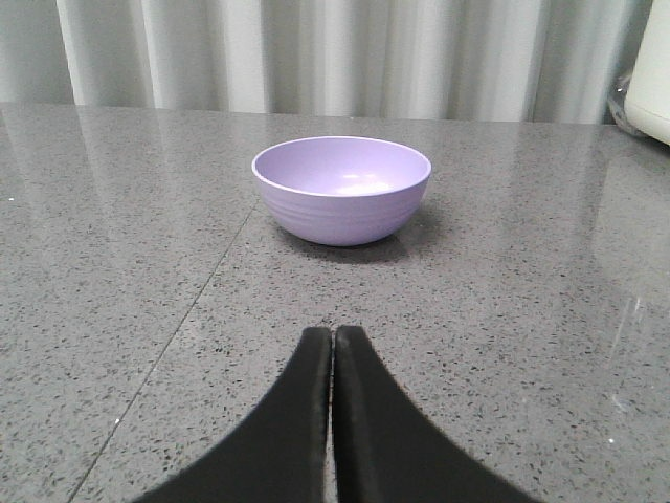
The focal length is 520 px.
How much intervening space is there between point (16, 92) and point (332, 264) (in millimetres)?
694

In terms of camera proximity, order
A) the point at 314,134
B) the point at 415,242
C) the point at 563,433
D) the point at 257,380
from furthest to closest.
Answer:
1. the point at 314,134
2. the point at 415,242
3. the point at 257,380
4. the point at 563,433

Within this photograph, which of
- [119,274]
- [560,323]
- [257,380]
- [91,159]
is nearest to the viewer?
[257,380]

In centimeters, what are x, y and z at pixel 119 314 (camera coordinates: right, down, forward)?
(-12.8, 4.7, 31.0)

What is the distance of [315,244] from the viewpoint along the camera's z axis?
38.7 cm

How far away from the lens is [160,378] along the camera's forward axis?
10.29 inches

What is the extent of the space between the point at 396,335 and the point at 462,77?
0.54 meters

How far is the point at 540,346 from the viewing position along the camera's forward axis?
0.942ft

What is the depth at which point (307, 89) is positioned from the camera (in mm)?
767

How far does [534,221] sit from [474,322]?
16.3 cm

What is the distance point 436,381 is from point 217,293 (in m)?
0.15

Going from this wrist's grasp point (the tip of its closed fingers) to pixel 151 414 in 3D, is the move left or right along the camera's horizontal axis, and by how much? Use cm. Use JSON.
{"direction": "left", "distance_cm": 8.5}

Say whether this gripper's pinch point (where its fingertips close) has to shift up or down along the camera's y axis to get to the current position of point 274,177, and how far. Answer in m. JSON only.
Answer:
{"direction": "up", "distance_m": 0.075}

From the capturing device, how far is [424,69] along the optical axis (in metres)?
0.71

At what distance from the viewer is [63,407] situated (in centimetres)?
24.5

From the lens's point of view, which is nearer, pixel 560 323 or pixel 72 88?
pixel 560 323

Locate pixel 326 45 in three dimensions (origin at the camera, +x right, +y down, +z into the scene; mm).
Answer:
(-13, -260, 715)

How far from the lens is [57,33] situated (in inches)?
31.03

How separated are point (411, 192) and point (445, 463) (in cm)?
29.0

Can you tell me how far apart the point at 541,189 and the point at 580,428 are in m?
0.30

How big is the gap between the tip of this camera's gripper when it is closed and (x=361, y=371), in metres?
0.03

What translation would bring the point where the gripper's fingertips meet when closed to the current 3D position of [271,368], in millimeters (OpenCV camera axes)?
(-33, 39, 148)

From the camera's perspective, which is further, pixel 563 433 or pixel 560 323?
pixel 560 323

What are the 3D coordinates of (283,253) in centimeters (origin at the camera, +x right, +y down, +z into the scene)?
(-3.8, 1.3, 37.7)

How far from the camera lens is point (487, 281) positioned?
34.7cm

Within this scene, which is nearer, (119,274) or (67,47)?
(119,274)

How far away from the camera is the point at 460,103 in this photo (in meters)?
0.75
